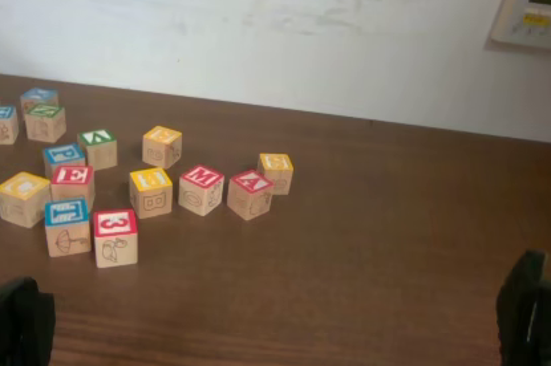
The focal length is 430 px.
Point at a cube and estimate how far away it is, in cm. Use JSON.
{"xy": [117, 235], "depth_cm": 31.6}
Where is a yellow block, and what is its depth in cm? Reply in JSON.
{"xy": [149, 179], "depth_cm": 38.2}
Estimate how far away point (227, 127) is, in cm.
56.0
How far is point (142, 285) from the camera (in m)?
0.31
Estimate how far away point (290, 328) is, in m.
0.30
